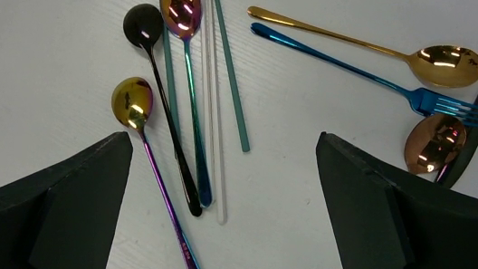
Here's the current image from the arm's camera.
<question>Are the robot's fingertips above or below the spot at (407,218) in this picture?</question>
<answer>above</answer>
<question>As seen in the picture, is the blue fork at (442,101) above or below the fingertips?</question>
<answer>above</answer>
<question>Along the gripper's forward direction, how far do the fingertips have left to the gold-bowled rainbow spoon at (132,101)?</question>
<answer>around 11.7 centimetres</answer>
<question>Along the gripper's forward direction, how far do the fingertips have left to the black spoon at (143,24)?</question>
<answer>around 18.3 centimetres</answer>
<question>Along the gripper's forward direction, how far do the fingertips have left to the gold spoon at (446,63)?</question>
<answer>around 13.1 centimetres</answer>
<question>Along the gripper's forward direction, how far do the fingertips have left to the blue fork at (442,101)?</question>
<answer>around 11.1 centimetres</answer>
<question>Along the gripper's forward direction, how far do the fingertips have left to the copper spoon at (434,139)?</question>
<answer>around 7.6 centimetres</answer>
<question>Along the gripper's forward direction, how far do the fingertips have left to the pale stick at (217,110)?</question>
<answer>around 11.6 centimetres</answer>
